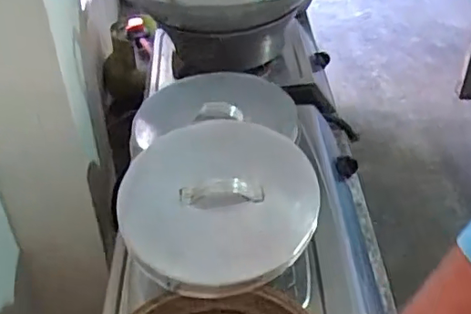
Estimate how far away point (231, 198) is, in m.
0.681
